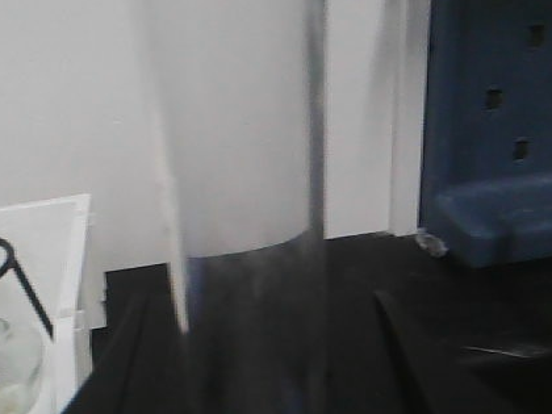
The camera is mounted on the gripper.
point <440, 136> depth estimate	61.7cm
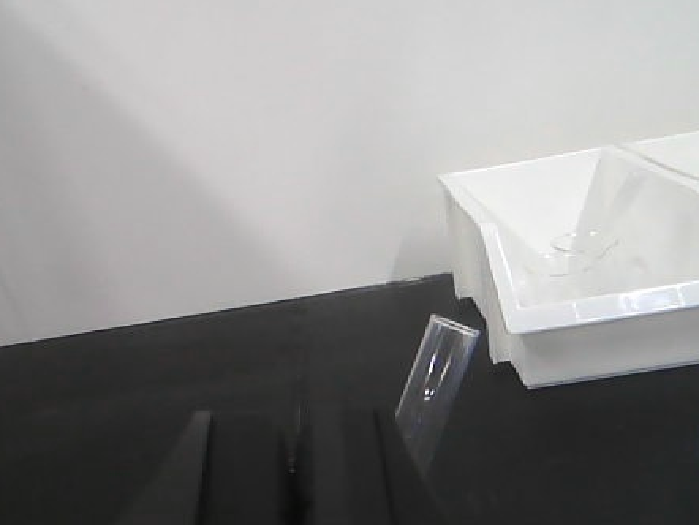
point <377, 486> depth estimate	9.1cm
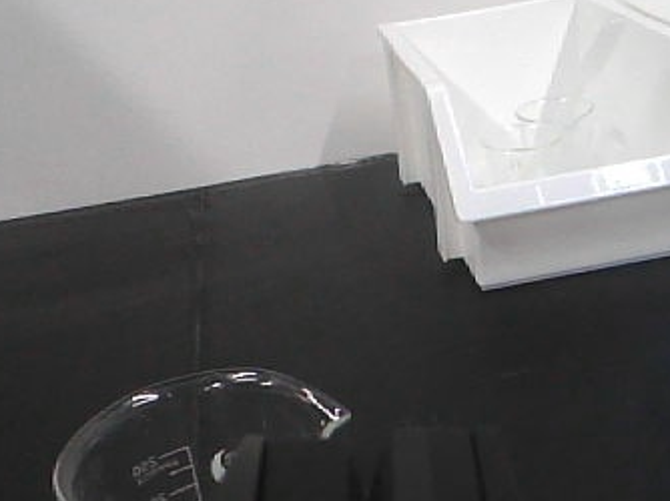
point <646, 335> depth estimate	48.0cm
